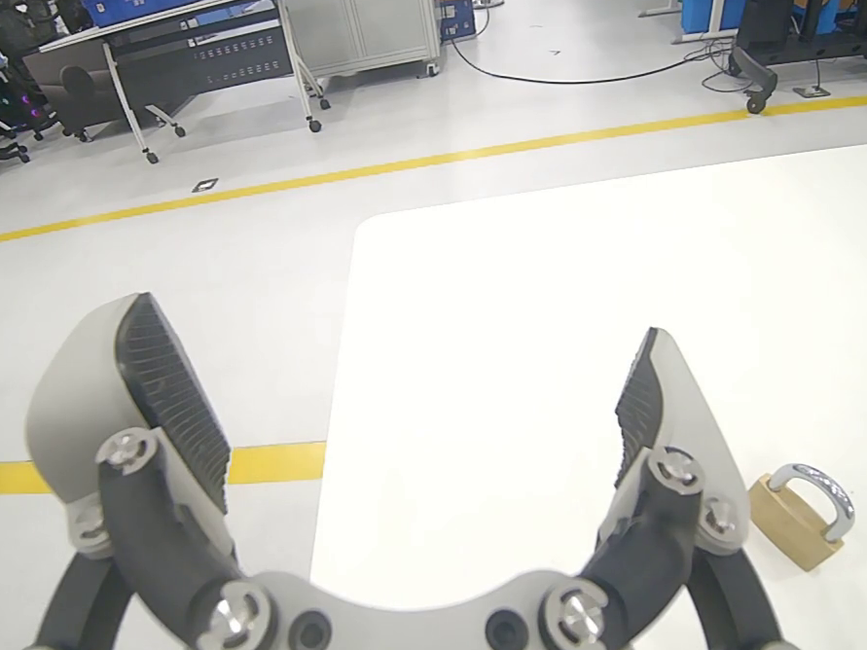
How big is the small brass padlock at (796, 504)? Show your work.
Physical span ≈ 4.8 cm
Edge pixels: (766, 474), (840, 548)
Apparent span = √((840 − 766)² + (548 − 474)²) = 105 px
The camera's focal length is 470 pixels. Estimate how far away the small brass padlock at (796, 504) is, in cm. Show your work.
Depth = focal length × physical span ÷ apparent span = 470 × 4.8 ÷ 105 = 21.5 cm
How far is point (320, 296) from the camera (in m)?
1.601
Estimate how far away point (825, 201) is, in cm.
41.6
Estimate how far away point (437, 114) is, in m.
2.499
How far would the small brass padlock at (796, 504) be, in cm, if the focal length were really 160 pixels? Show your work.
Depth = focal length × physical span ÷ apparent span = 160 × 4.8 ÷ 105 = 7.3 cm
